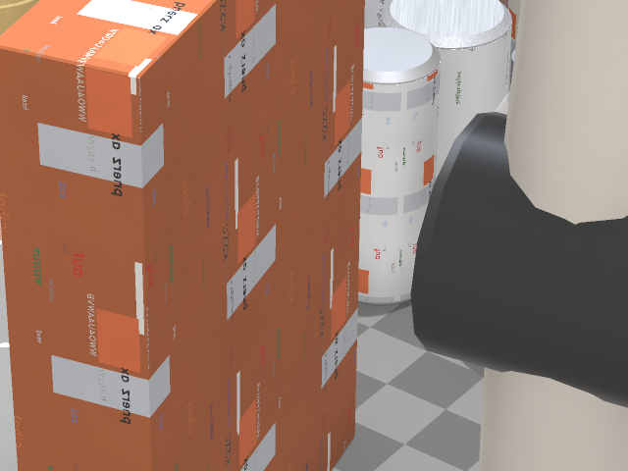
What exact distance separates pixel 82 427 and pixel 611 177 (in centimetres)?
21.7

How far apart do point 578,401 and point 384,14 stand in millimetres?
381

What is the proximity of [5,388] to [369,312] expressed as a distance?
23.9 cm

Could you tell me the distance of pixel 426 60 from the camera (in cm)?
118.2

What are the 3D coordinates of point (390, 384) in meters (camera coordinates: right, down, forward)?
(0.036, 0.071, 1.188)

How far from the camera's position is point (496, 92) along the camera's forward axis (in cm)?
125.4

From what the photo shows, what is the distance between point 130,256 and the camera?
0.872 m

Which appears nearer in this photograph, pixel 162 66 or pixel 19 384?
pixel 162 66

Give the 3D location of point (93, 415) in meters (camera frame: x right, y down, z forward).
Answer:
(-0.082, 0.067, 0.918)

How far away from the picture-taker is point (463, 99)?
4.079ft

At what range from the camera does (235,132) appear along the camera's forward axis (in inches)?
36.45

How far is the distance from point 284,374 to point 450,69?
25.4 centimetres

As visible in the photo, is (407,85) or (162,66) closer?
(162,66)

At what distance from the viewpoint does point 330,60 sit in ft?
3.303

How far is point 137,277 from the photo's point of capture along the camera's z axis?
34.46 inches

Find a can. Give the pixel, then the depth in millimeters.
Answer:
[395, 159], 1194 millimeters

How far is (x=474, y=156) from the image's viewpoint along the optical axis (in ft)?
2.984
